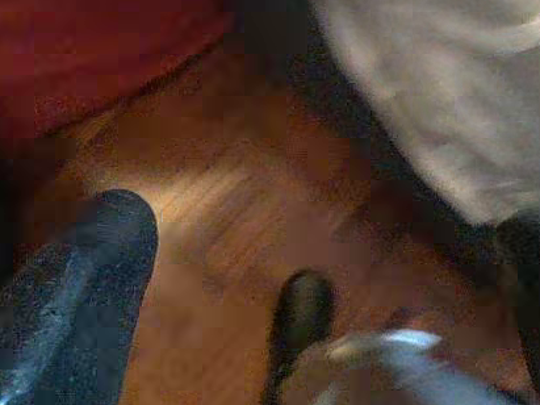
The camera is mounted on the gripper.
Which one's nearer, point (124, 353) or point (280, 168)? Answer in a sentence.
Point (124, 353) is closer.
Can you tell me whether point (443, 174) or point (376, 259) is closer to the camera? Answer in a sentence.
Point (443, 174) is closer to the camera.
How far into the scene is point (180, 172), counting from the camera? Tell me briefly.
Roughly 25.7 in from the viewpoint.
